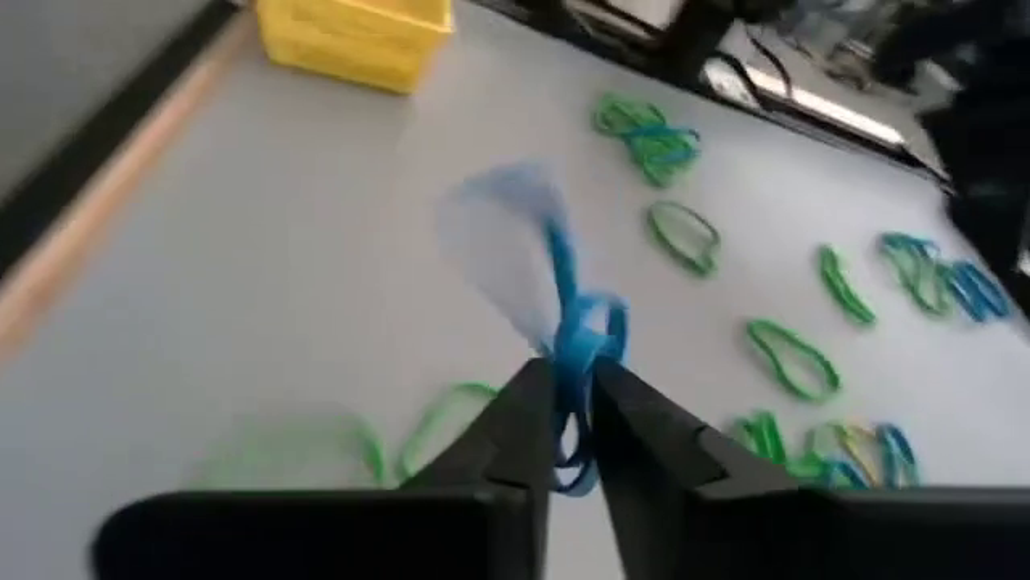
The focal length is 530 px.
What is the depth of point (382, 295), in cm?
24.8
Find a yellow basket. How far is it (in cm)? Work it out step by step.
Pixel: (362, 41)
Edges: (264, 46), (438, 46)
Span in the image = 438 - 264 = 174 px
True span ~ 10.5 cm
Depth = focal length * true span / span in the image = 530 * 10.5 / 174 = 32.0 cm
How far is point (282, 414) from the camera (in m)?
0.20
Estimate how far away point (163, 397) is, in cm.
18.7
